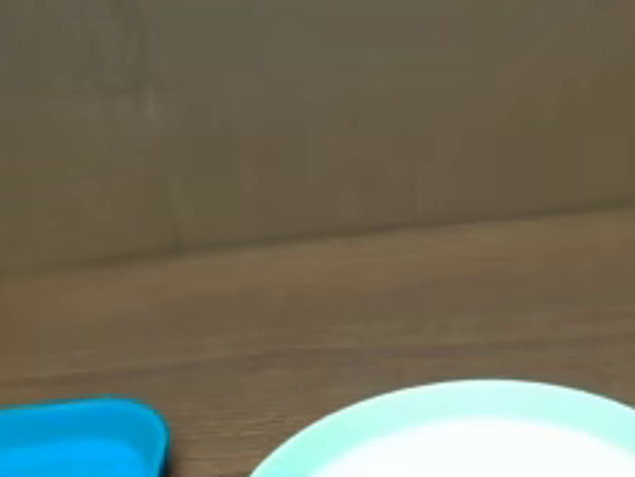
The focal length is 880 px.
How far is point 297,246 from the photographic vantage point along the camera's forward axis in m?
0.63

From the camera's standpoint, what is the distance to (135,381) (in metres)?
0.49

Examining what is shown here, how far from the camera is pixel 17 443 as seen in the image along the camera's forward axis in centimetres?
44.3

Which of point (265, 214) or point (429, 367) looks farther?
point (265, 214)

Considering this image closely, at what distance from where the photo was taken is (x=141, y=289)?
60.1 centimetres

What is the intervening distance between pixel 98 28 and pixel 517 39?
271 millimetres

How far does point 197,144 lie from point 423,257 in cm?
17.4

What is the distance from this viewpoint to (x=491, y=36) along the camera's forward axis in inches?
21.81

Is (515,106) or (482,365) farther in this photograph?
(515,106)

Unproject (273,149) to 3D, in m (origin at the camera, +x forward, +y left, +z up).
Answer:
(0.604, 0.030, 0.061)

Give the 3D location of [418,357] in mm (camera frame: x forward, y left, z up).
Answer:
(465, -54, -63)

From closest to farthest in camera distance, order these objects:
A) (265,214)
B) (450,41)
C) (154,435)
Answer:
(154,435)
(450,41)
(265,214)

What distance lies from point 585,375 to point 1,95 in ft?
1.40

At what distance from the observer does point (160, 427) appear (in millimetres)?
416

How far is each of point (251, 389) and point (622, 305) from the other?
8.23 inches

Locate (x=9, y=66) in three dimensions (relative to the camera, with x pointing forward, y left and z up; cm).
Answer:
(59.5, 20.8, 11.6)

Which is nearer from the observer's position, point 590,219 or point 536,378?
point 536,378

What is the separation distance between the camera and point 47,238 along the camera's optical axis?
0.65 metres

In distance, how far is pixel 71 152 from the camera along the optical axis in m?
0.62

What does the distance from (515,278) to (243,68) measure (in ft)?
0.73

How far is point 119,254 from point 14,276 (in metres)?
0.08

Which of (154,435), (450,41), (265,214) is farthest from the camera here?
(265,214)

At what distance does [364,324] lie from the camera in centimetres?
50.8
